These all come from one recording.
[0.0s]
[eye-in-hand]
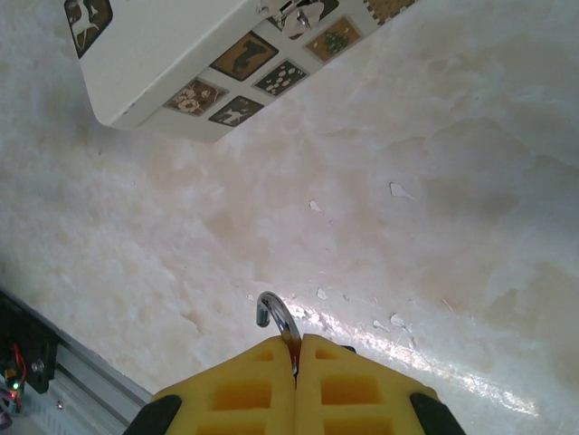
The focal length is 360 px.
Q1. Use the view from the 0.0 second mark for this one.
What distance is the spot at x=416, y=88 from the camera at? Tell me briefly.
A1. 19.0 centimetres, roughly.

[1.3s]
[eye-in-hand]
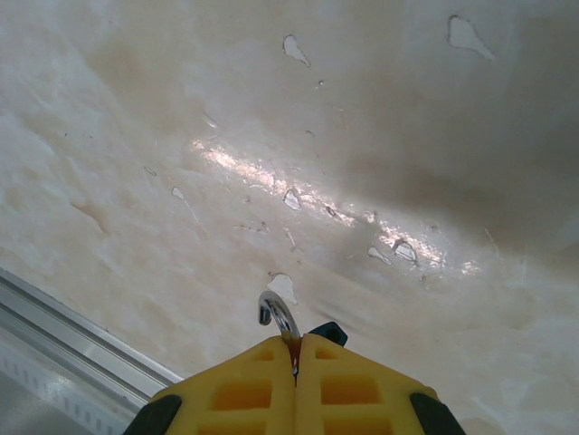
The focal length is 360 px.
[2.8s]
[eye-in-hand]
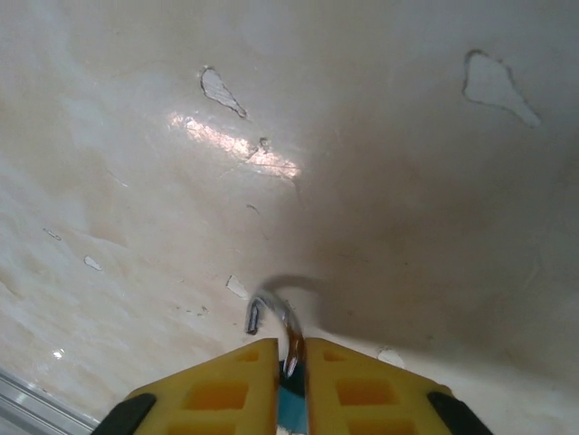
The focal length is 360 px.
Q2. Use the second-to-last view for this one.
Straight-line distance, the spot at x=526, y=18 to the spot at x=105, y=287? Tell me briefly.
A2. Around 22.6 centimetres.

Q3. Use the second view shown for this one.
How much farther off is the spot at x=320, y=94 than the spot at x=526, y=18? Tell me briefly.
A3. It's 2.7 centimetres farther away.

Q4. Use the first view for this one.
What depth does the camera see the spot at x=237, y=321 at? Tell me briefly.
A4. Estimated at 25.6 centimetres.

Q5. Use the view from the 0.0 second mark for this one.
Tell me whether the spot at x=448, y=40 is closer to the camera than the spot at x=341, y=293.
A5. Yes

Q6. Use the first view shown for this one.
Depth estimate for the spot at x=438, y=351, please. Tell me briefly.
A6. Looks like 18.8 centimetres.

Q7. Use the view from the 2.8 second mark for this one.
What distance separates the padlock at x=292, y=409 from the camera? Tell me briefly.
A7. 9.4 centimetres or so.

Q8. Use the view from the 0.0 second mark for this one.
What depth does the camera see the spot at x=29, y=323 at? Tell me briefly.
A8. About 39.9 centimetres.

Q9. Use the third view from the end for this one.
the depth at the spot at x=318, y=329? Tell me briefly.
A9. I'd say 22.4 centimetres.

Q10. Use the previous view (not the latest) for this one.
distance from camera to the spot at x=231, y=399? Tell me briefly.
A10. That's 7.2 centimetres.

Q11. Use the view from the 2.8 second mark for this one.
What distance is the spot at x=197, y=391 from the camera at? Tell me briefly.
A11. 6.9 centimetres, roughly.

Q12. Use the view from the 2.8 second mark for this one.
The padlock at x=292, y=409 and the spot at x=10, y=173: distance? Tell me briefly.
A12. That's roughly 11.1 centimetres.

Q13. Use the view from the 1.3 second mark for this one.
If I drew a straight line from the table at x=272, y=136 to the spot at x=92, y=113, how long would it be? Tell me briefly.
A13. It's about 8.9 centimetres.

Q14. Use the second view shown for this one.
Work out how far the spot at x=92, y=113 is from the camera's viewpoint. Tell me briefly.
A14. I'd estimate 16.0 centimetres.

